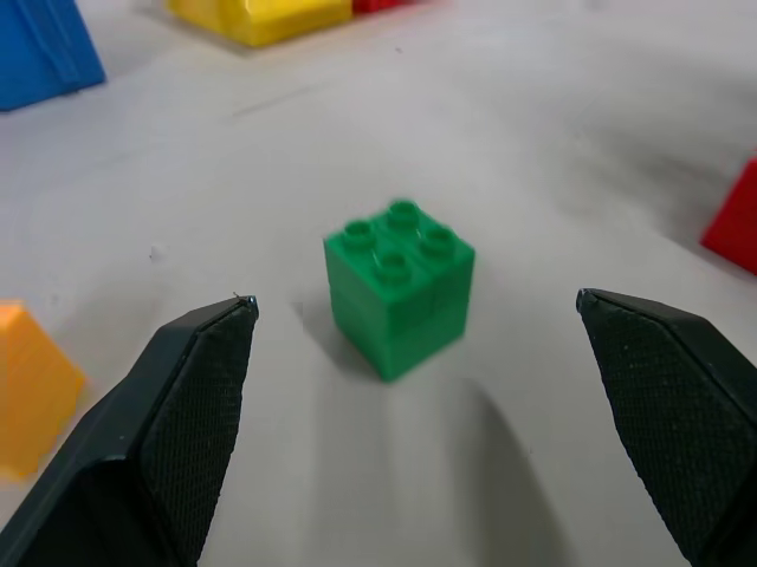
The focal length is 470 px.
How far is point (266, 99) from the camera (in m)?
0.287
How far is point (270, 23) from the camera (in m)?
0.323
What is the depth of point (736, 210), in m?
0.164
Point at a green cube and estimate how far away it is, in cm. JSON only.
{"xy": [399, 285], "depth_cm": 12.2}
